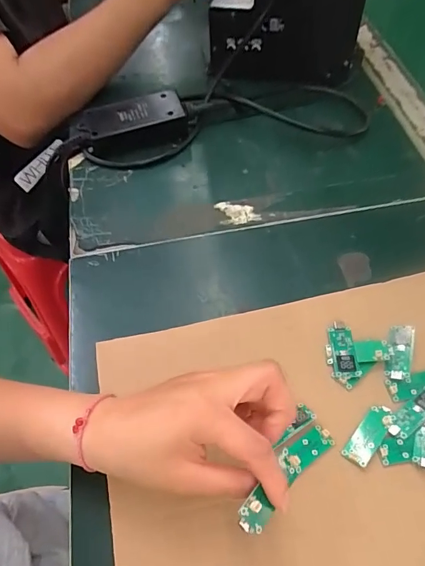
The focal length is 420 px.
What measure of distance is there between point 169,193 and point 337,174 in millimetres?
185

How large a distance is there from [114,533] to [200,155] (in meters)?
0.419

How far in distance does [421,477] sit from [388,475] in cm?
2.6

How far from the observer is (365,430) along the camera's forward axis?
302 mm

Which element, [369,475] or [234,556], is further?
[369,475]

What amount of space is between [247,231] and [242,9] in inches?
11.03

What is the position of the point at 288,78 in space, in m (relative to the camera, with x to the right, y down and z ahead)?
(0.096, -0.252, 0.587)

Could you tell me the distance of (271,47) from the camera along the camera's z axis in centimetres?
56.7

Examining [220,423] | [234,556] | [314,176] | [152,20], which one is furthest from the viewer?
[152,20]

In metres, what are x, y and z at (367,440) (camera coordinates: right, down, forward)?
(0.114, 0.118, 0.296)

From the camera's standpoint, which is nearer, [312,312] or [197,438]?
[197,438]

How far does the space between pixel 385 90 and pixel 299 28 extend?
0.425ft

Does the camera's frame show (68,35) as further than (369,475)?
Yes

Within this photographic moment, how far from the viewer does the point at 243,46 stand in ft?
1.832

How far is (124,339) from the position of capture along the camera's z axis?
36.5cm

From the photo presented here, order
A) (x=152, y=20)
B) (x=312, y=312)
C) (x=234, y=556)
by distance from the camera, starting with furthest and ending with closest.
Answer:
(x=152, y=20) → (x=312, y=312) → (x=234, y=556)

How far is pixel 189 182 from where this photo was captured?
0.486m

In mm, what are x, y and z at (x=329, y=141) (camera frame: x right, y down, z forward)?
(132, -153, 510)

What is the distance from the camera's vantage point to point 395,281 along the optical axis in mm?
387

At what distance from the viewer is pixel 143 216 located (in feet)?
1.499

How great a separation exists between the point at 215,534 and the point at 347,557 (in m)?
0.091

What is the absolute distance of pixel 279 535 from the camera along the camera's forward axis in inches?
10.40

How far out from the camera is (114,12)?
0.547m
